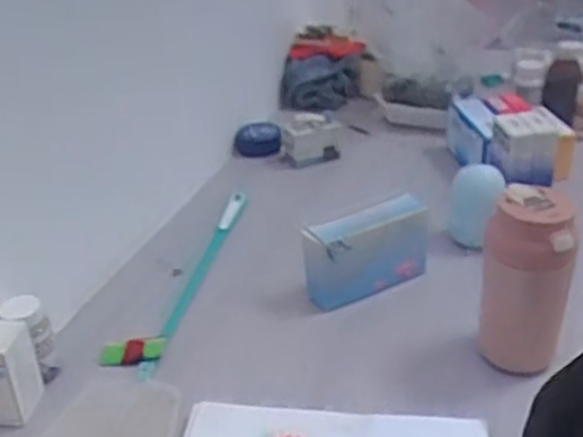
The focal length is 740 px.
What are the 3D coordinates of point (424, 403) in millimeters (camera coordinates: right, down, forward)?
(120, 168, 664)

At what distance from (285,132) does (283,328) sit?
0.43 metres

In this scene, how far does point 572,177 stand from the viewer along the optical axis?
105.7 cm

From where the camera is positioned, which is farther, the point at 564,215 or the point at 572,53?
the point at 572,53

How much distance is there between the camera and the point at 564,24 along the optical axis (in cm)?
127.1

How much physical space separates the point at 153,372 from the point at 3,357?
0.15 meters

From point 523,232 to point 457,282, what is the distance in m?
0.21

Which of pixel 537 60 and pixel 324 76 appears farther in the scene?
pixel 324 76

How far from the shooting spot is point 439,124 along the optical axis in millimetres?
1223

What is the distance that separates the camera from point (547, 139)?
92.4 centimetres

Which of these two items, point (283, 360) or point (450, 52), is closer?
point (283, 360)

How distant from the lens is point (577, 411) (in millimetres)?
371

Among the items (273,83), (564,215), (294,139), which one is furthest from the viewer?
(273,83)

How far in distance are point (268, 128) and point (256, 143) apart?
30mm

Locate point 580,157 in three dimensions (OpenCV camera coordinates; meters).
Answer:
(0.415, -0.088, 1.049)

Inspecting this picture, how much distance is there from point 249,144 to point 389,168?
22.0 centimetres

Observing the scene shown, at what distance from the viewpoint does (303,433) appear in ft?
2.11

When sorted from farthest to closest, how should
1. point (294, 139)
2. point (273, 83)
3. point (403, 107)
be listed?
point (273, 83), point (403, 107), point (294, 139)

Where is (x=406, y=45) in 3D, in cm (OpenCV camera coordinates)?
(18.2, -27.3, 116.0)

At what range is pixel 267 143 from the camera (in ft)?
3.81

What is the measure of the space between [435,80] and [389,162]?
212mm

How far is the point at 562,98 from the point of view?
1.15 m

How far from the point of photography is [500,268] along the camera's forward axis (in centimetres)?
65.2
